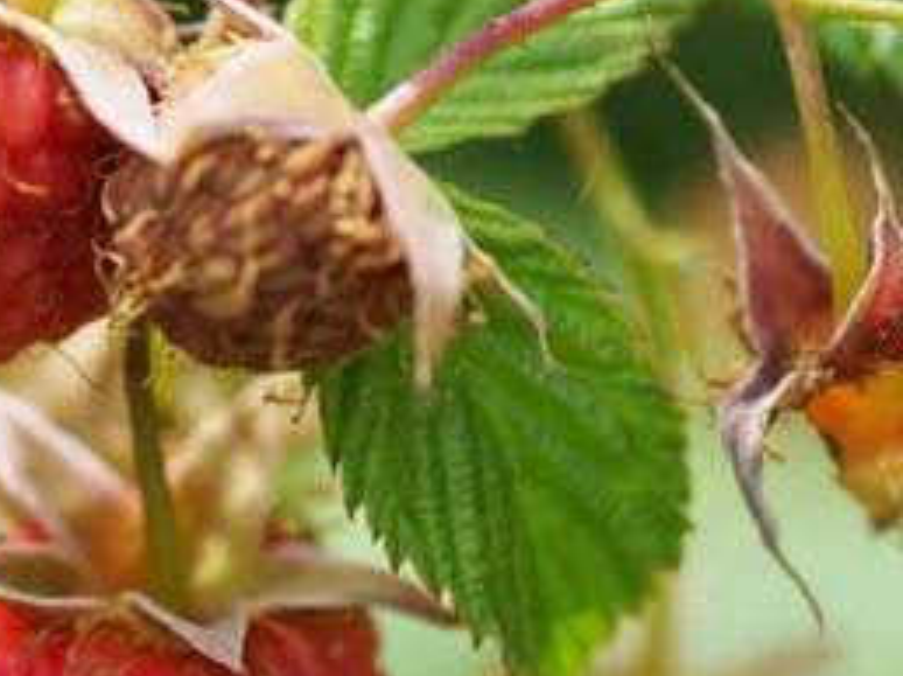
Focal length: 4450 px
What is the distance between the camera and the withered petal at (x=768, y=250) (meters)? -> about 0.174 meters
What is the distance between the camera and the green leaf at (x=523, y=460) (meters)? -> about 0.184 meters
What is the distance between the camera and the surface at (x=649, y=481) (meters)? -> about 0.186 meters
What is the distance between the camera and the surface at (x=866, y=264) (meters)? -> about 0.173 meters
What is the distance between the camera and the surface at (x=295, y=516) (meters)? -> about 0.194 meters
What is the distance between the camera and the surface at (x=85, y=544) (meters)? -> about 0.191 meters
